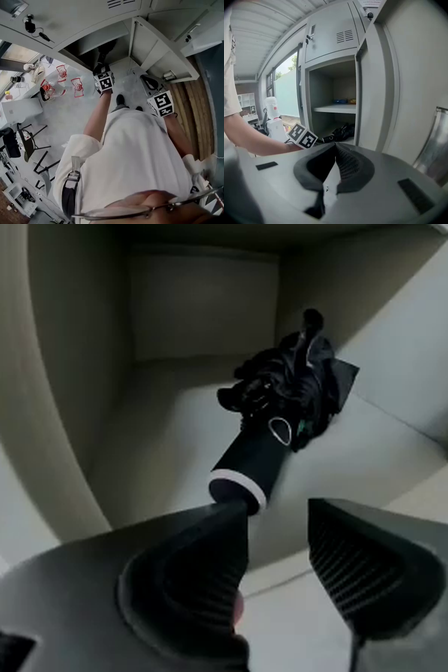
Seen from the camera, the spot at pixel (400, 393) lies at a depth of 18.0 cm.
Between the spot at pixel (272, 507) and the spot at pixel (154, 443), the one more in the foreground is the spot at pixel (272, 507).
Seen from the camera, of the spot at pixel (408, 397) and the spot at pixel (333, 469) the further one is the spot at pixel (408, 397).
The camera is separated from the spot at pixel (151, 435) by 19.2 cm.
The depth of the spot at pixel (400, 504) is 11.4 cm.
Between the spot at pixel (408, 397) and the spot at pixel (400, 393), the distance is 1.0 cm.
